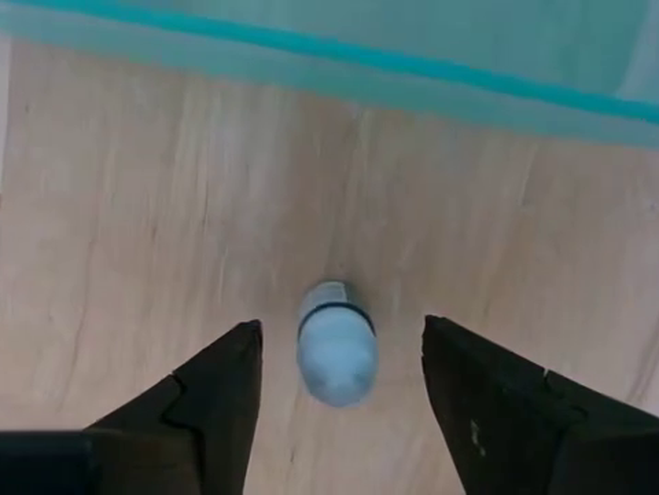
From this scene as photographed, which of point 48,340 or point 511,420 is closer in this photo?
point 511,420

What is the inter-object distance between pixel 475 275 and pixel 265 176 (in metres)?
0.066

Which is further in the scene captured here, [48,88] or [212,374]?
[48,88]

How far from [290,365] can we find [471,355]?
2.57 inches

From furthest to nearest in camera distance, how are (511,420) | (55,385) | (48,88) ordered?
(55,385) → (48,88) → (511,420)

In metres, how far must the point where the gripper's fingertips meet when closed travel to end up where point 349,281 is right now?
0.021

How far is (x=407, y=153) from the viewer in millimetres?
122

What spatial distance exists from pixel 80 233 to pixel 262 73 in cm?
6.9

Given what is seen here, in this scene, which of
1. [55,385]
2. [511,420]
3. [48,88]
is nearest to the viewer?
[511,420]

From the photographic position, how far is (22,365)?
13.2 cm

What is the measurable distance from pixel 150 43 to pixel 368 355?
0.096m

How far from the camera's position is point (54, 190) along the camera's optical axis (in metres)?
0.119

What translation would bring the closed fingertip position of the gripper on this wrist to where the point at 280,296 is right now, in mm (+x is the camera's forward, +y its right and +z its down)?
(19, -16, -6)

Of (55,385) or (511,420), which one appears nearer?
(511,420)

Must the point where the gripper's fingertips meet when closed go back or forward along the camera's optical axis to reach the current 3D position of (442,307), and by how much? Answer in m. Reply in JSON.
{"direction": "forward", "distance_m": 0.021}

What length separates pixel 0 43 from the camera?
0.110m

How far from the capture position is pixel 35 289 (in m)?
0.127

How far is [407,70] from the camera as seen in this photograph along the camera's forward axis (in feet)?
0.387

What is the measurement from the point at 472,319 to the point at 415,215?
0.035m

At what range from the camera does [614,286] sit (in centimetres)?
13.2

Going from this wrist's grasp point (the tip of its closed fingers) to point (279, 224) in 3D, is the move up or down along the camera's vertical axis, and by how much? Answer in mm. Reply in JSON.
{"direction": "up", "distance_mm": 26}

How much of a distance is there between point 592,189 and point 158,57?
4.80 inches

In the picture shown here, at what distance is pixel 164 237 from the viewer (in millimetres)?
124

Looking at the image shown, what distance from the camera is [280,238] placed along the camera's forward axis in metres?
0.125

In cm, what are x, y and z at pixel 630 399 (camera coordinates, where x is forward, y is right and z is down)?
(13.8, 9.0, 4.6)

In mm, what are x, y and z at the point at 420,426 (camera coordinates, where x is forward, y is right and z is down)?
(141, 28, 56)

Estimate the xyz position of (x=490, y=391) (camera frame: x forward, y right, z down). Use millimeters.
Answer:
(76, 27, 24)
